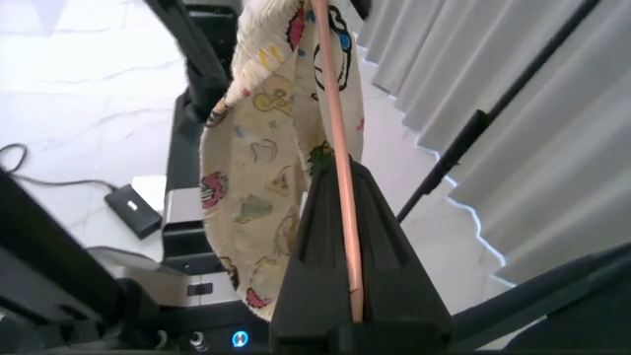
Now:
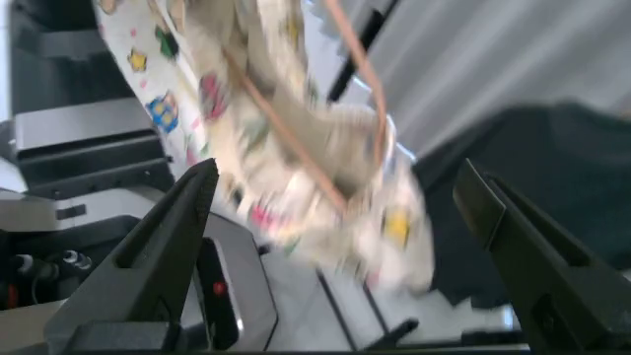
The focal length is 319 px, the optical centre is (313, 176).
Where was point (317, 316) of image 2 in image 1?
out of view
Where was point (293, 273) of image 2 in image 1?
out of view
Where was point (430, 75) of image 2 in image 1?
[522, 173]
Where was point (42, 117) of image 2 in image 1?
[188, 195]
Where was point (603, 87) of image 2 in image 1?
out of view
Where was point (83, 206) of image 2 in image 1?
[210, 285]
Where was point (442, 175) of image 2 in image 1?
[579, 297]
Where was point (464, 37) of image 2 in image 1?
[564, 139]
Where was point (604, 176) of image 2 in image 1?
out of view
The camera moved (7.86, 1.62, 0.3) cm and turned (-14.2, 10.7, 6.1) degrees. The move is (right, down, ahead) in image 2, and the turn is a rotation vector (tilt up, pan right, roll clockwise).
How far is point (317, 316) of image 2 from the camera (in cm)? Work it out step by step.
Same point in image 1: out of view, so can't triangulate
Depth: about 108.7 cm
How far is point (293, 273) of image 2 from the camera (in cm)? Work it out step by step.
Same point in image 1: out of view, so can't triangulate
Depth: about 113.1 cm
